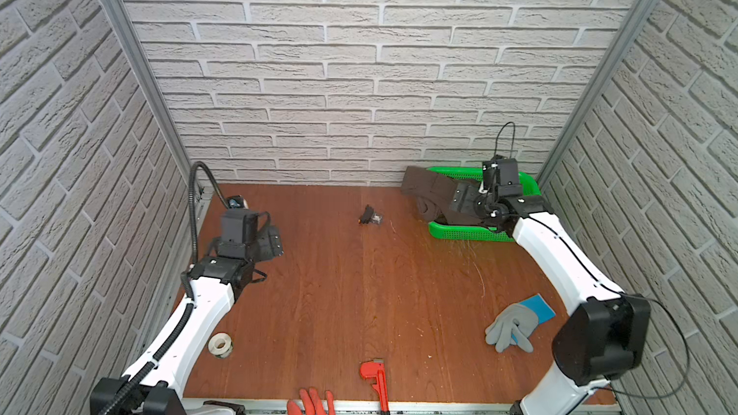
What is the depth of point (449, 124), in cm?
109.2
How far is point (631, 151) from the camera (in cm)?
86.3
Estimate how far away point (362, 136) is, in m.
1.13
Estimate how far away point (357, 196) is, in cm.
124.1
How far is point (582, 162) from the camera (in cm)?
104.7
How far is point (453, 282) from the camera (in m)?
1.03
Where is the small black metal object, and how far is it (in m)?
(368, 216), 1.147 m
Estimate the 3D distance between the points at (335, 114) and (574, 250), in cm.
74.7
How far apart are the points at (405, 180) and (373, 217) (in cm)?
15.5
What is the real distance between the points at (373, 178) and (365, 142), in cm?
15.7
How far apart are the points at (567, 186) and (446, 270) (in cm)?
48.3
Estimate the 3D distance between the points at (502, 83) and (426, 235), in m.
0.48
